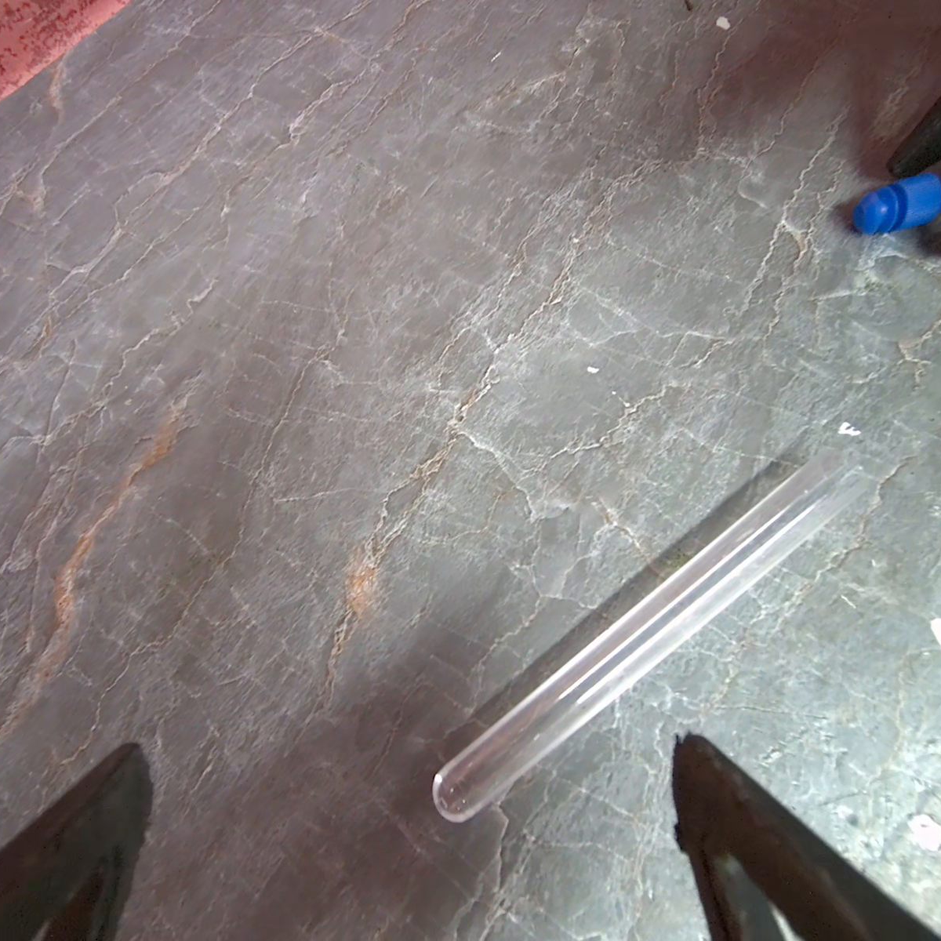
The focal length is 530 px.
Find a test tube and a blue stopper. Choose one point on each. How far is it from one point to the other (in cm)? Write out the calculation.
Test tube: pixel (822, 488), depth ≈ 15.9 cm
Blue stopper: pixel (906, 204), depth ≈ 17.7 cm
Difference in the image plane ≈ 9.8 cm
Depth difference = 17.7 − 15.9 = 1.8 cm
Distance = √(difference in the image plane² + depth difference²) = √(9.8² + 1.8²) = 10.0 cm
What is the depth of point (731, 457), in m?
0.173
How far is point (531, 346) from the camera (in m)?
0.198
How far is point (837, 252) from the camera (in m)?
0.189
